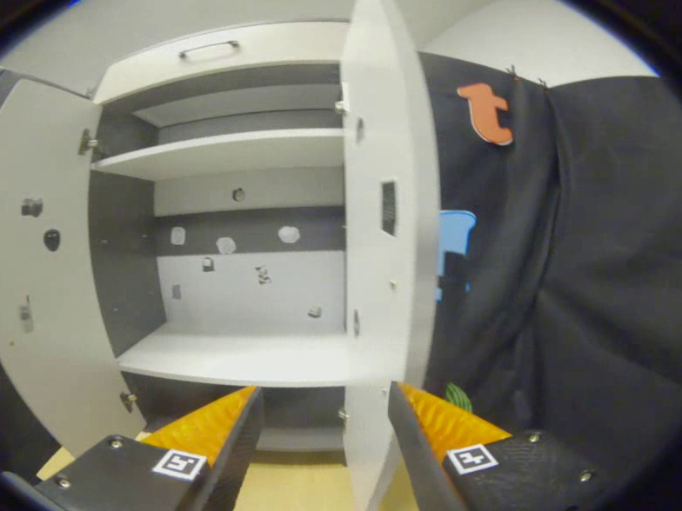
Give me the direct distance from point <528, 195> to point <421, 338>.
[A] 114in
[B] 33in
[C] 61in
B
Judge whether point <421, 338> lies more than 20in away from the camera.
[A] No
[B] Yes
A
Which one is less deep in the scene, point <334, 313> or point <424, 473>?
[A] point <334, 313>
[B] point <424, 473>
B
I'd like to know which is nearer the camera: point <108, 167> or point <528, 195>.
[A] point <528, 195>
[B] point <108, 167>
B
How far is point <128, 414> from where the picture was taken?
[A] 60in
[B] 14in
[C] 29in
B
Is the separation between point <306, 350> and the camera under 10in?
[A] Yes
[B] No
B
